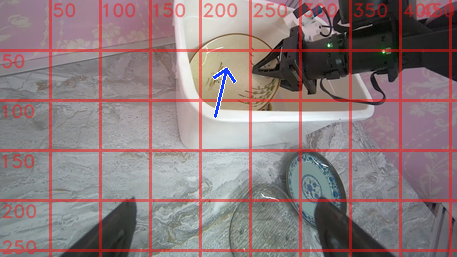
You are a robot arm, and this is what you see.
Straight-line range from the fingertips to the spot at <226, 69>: 30.2 centimetres.
